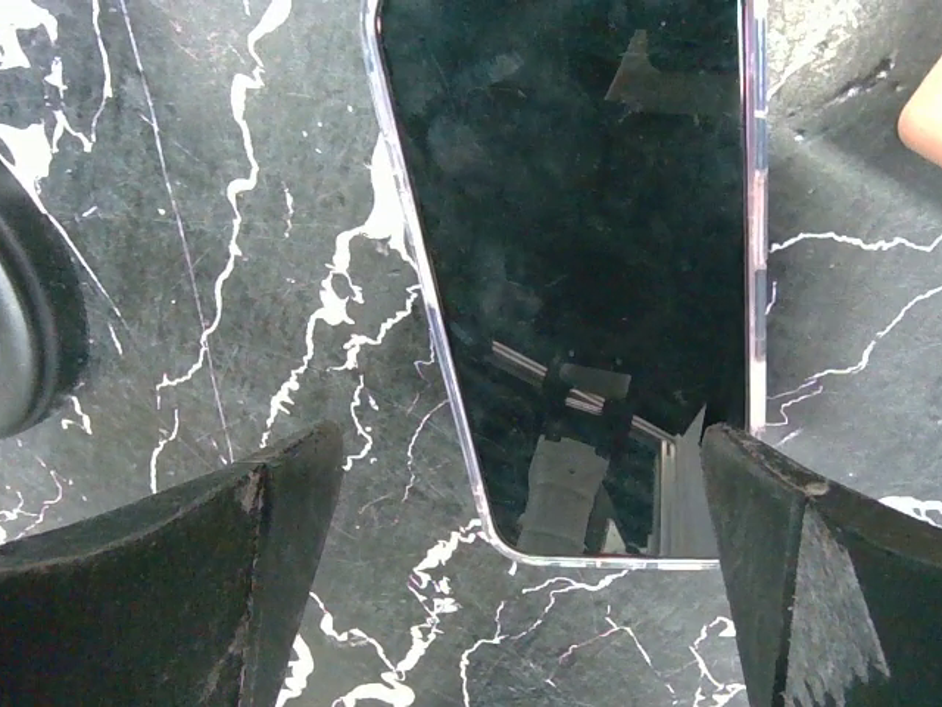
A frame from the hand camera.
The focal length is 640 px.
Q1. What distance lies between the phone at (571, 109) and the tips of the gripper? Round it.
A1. approx 7 cm

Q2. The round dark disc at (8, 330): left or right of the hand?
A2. I'm going with left.

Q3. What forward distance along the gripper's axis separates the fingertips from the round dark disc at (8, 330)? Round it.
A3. It's 4 cm.

